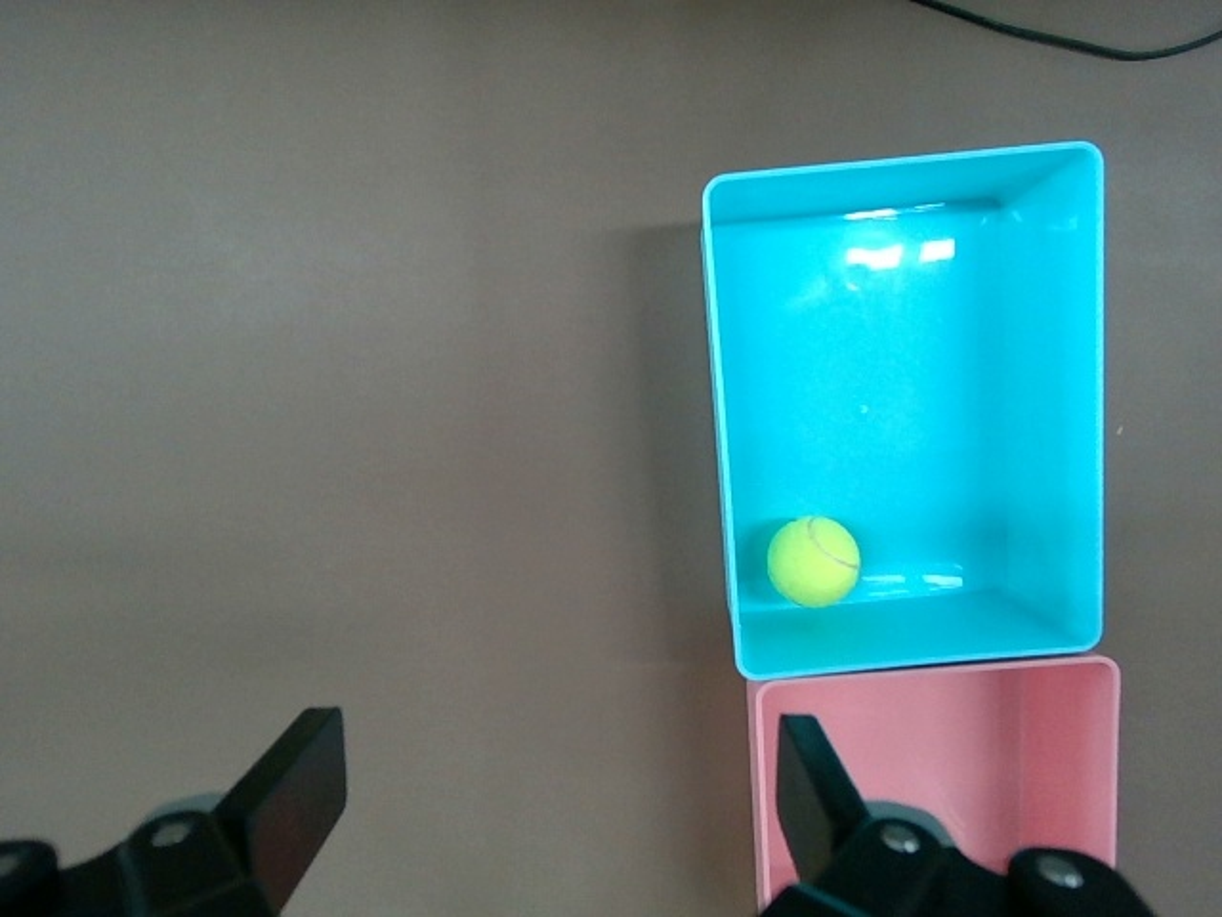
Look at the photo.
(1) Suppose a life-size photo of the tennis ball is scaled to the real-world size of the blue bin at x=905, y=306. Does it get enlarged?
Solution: Yes
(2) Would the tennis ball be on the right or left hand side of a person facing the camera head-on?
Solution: Left
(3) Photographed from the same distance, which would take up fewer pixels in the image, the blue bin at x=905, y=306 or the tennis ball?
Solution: The tennis ball
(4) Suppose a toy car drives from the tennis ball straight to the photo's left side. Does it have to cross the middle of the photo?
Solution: Yes
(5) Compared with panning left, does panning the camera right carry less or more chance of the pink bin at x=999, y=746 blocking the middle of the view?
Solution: More
